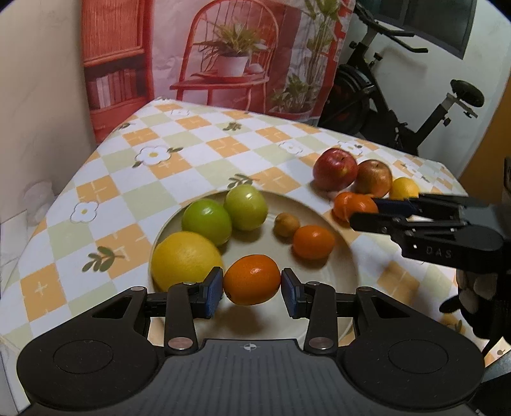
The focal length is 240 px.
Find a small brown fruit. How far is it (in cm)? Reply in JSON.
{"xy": [286, 226], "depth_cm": 24.9}
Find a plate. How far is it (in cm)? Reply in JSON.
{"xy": [265, 321], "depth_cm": 19.6}
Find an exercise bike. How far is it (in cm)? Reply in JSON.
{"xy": [347, 111], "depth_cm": 128.5}
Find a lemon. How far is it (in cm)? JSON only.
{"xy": [185, 256], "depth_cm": 16.7}
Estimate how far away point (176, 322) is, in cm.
7.2
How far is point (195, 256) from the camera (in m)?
0.170
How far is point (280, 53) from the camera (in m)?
0.858
